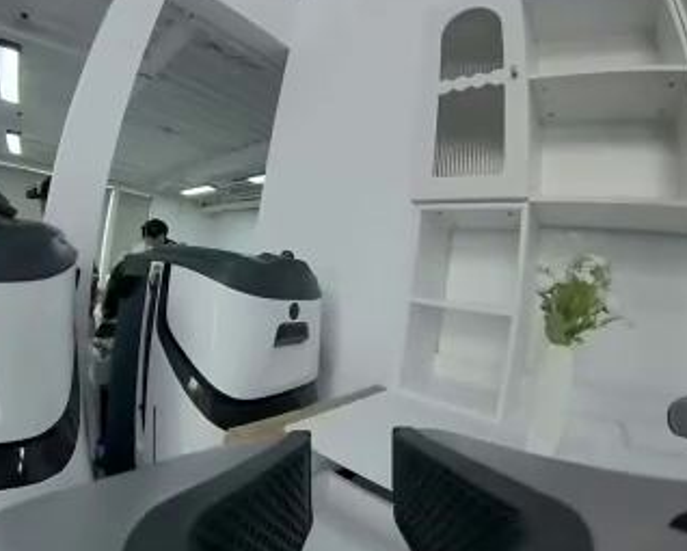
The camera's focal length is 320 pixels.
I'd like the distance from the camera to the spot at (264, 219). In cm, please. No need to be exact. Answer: 167
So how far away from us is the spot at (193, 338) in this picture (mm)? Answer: 830
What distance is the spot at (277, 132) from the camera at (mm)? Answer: 1695
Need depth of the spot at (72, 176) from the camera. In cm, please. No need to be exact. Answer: 100
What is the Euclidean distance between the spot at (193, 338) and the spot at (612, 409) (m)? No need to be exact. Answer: 1.14
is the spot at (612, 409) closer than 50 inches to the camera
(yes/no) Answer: Yes
